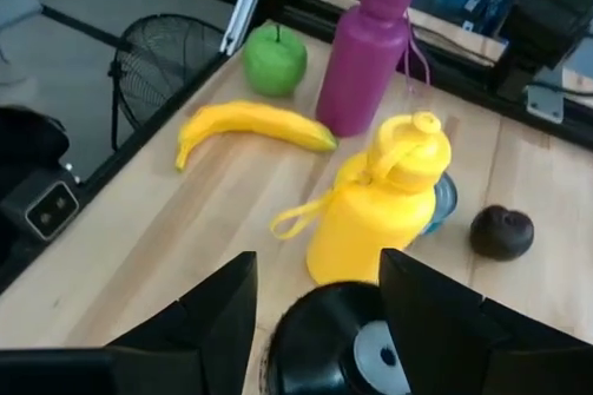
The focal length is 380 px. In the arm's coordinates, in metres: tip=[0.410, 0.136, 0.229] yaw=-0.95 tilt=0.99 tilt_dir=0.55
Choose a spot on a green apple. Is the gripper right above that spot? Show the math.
Green apple: pixel (275, 54)
Going straight down, the gripper lands at: (312, 310)
Gap right in the picture ≈ -0.013 m
Gap up in the picture ≈ 0.352 m
Picture right, in the arm's axes = (cos(yaw), sin(yaw)) = (cos(-0.95), sin(-0.95)) = (0.582, -0.813)
Picture up, in the arm's axes = (-sin(yaw), cos(yaw)) = (0.813, 0.582)
Move = gap right · picture right + gap up · picture up = -0.013 · (0.582, -0.813) + 0.352 · (0.813, 0.582) = (0.279, 0.215) m
New position = tip + move = (0.410, 0.136) + (0.279, 0.215) = (0.689, 0.351) m
Length of the move = √(0.279² + 0.215²) = 0.352 m
Lined up (within 0.02 m)? 0.352 ≥ 0.02, so no
